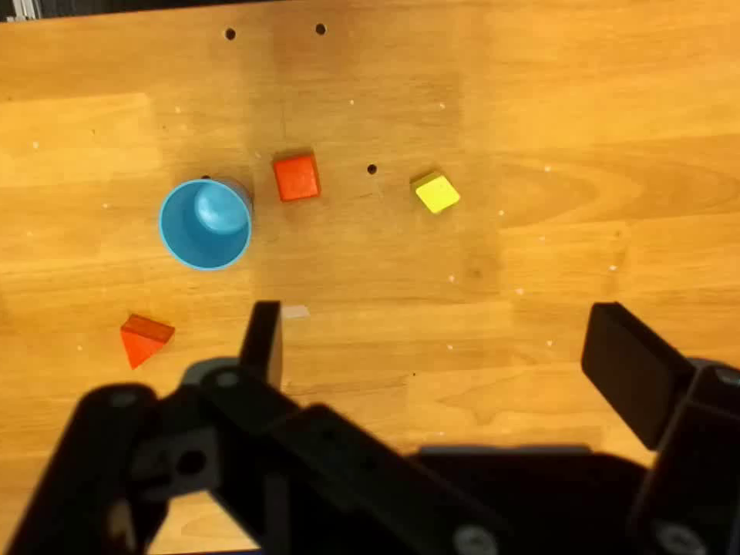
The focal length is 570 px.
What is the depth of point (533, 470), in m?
0.093
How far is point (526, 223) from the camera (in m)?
0.542
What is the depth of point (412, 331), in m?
0.578
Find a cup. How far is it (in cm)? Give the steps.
Position in the image: (206, 224)
Opposite edges: (205, 178), (205, 270)
Size in the image = 270 - 178 = 92 px
True size ≈ 8.7 cm
Depth = focal length · true size / size in the image = 570 · 8.7 / 92 = 53.9 cm
